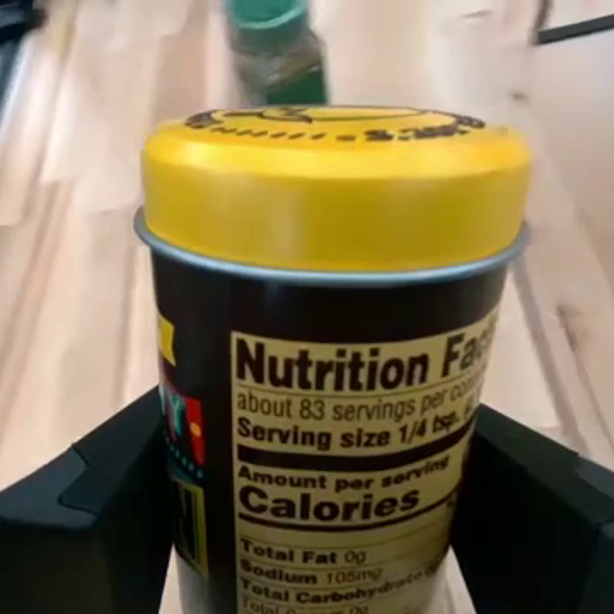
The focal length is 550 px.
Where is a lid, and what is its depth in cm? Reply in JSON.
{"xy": [306, 188], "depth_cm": 5.1}
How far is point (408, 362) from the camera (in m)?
0.059
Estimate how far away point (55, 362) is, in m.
0.338
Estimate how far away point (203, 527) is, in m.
0.074
